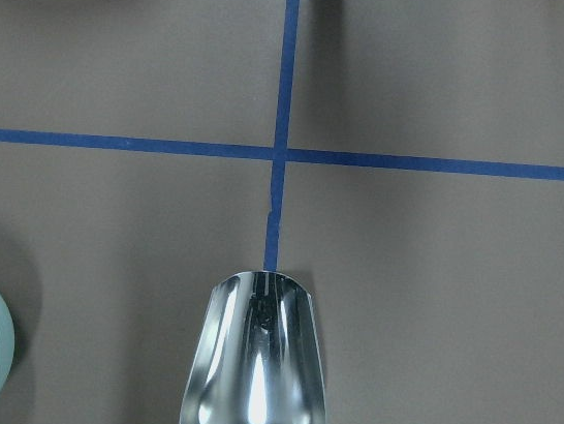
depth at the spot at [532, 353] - 13.7 inches
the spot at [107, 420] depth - 14.1 inches
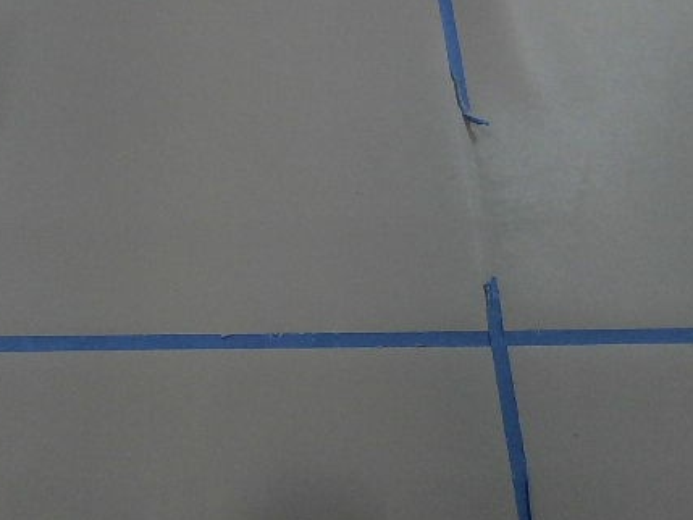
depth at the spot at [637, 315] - 18.9 inches
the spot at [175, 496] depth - 15.8 inches
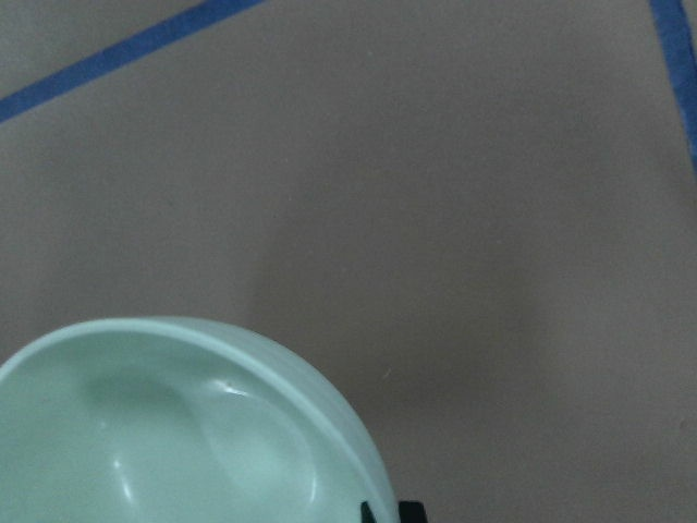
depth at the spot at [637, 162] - 6.8 inches
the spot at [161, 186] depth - 8.5 inches
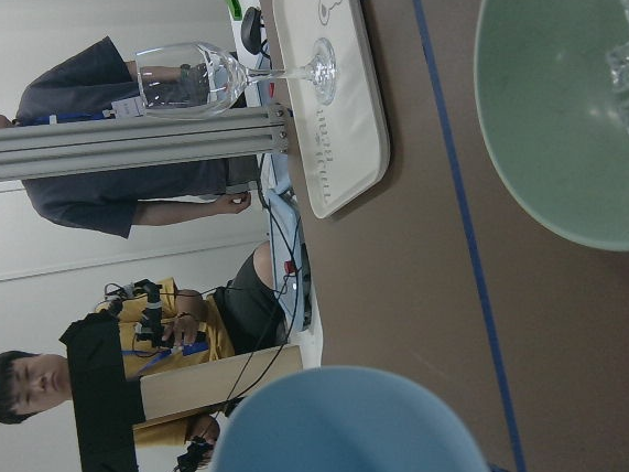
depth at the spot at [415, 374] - 18.2 inches
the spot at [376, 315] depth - 21.0 inches
